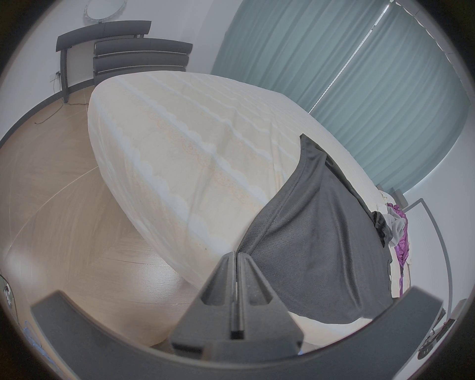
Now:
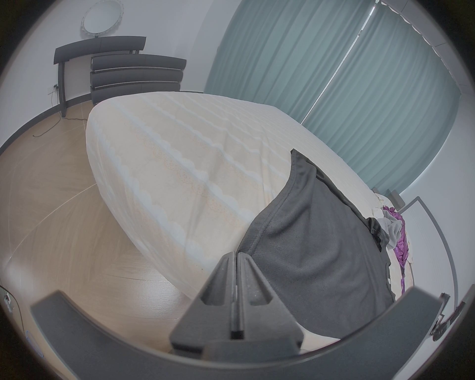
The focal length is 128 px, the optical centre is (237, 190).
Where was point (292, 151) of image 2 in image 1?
[302, 135]
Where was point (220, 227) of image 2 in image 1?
[228, 203]
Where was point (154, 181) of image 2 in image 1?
[156, 151]
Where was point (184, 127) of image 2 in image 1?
[191, 102]
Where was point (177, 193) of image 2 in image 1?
[181, 164]
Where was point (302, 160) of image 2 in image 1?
[311, 146]
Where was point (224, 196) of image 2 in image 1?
[233, 170]
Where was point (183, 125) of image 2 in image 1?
[190, 100]
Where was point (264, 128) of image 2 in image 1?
[273, 111]
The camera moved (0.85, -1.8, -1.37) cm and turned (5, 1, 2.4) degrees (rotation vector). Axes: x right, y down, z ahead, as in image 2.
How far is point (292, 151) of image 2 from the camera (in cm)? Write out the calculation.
Same point in image 1: (302, 135)
Lens distortion: too large to triangulate
Depth ≈ 37.3 cm
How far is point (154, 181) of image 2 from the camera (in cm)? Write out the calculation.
Same point in image 1: (156, 151)
Lens distortion: too large to triangulate
Depth ≈ 14.6 cm
